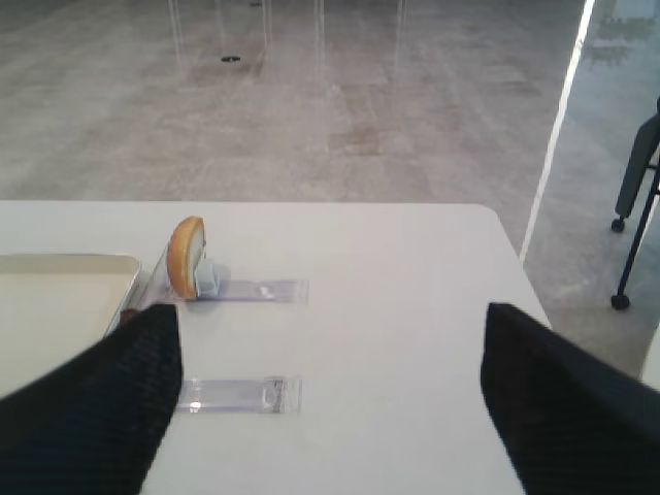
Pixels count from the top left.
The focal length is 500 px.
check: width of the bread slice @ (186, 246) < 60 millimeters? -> yes
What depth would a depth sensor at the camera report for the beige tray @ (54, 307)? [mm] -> around 582 millimeters
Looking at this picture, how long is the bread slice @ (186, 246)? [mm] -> around 87 millimeters
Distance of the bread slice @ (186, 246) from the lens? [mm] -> around 537 millimeters
